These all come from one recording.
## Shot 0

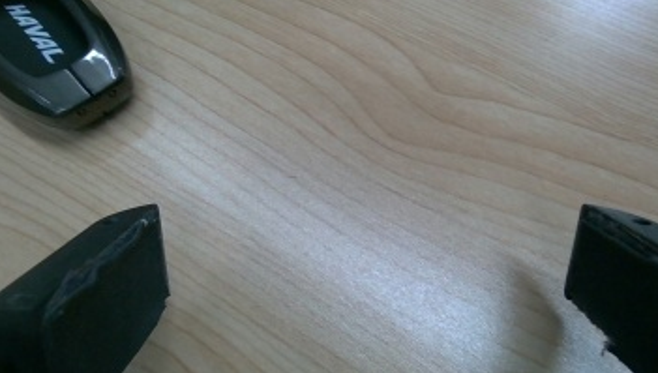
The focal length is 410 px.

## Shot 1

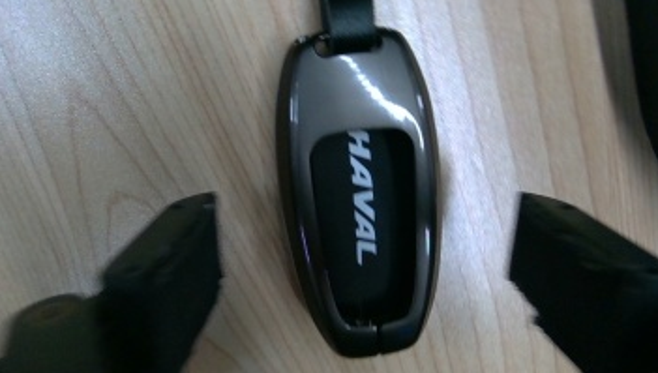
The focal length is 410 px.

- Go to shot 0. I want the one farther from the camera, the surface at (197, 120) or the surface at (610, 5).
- The surface at (610, 5)
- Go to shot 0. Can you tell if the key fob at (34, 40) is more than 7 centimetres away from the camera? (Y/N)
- Y
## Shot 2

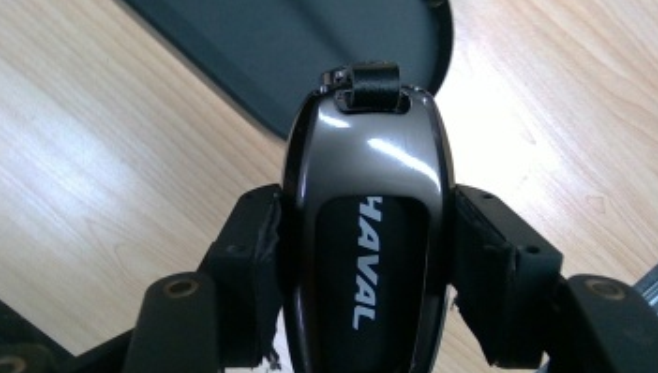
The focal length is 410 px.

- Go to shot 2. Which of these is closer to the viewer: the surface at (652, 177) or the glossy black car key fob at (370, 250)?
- The glossy black car key fob at (370, 250)
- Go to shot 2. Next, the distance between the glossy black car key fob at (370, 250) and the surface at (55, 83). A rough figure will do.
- 31 centimetres
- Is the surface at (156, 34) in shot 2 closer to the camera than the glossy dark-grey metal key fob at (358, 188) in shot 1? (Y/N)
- N
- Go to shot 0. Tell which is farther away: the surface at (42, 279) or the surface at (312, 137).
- The surface at (312, 137)
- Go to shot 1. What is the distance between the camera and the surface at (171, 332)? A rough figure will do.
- 7 centimetres
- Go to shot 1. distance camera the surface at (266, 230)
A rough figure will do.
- 12 centimetres
